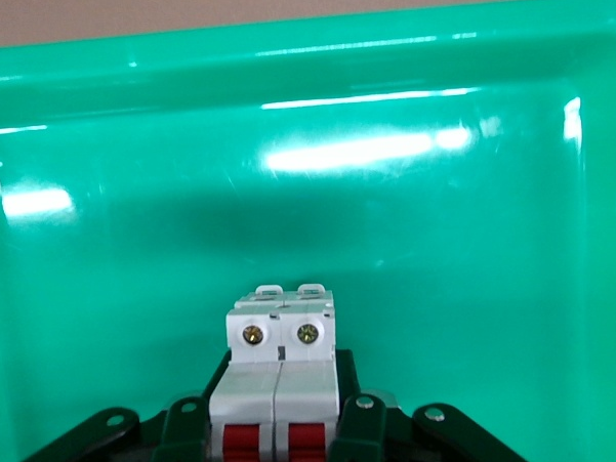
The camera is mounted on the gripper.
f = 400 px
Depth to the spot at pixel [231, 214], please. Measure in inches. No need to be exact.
Around 7 in.
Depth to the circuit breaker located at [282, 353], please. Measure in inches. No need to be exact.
Around 5 in.
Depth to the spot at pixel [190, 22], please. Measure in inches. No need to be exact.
Around 7 in.
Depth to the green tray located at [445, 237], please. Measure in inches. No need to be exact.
Around 7 in.
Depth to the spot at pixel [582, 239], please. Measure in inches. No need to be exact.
Around 7 in.
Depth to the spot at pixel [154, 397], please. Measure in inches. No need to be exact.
Around 8 in.
